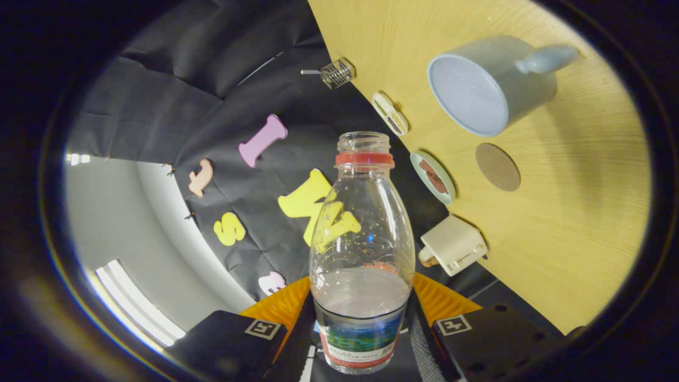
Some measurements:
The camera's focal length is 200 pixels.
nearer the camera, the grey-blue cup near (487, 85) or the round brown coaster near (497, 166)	grey-blue cup
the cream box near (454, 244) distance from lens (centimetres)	49.4
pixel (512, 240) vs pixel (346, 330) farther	pixel (512, 240)
